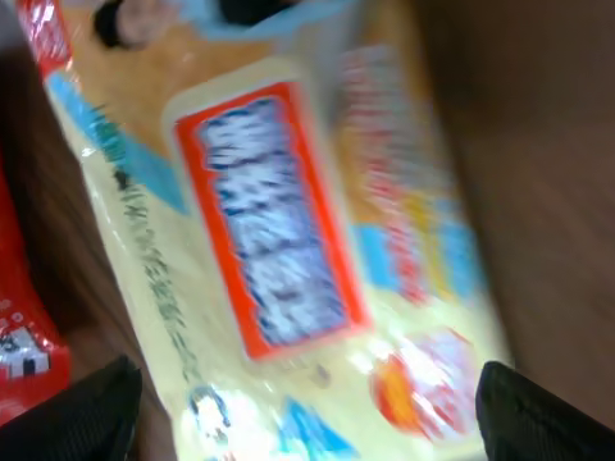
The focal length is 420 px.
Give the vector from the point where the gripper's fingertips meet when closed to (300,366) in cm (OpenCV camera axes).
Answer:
(-0.2, 1.3, 4.9)

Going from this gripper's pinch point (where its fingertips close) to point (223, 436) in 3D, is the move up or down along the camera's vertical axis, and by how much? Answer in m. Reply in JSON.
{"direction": "down", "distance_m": 0.040}

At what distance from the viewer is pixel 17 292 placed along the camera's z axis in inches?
6.17

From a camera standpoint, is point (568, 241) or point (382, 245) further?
point (568, 241)

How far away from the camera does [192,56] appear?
132 millimetres

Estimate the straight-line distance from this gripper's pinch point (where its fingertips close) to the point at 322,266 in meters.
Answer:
0.049

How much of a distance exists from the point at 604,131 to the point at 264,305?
5.60 inches

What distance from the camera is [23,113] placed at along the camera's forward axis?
0.552ft

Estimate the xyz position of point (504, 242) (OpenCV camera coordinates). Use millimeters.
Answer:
(77, 5, 163)

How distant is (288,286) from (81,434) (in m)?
0.077

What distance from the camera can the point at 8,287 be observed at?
15.6 cm

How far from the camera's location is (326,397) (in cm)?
14.5

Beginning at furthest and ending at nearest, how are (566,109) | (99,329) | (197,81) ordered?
(99,329), (566,109), (197,81)

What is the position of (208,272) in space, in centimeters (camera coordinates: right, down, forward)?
(-3.4, 1.4, 14.0)

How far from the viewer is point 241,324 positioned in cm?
14.2

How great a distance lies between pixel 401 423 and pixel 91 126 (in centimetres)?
14.6

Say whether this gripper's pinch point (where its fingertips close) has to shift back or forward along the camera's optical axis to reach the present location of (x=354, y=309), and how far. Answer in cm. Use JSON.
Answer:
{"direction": "forward", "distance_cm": 4.4}

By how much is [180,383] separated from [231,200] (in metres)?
0.068

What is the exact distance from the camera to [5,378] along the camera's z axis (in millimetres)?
160

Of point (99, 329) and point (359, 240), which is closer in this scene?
point (359, 240)

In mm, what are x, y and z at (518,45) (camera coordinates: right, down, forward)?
(79, -69, 154)

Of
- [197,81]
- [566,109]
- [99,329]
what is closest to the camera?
[197,81]

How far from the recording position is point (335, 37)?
130 mm

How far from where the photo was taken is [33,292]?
16.2 centimetres

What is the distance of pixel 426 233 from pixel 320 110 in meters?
0.052

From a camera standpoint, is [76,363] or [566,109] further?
[76,363]

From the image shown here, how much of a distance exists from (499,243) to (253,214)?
9.7 centimetres
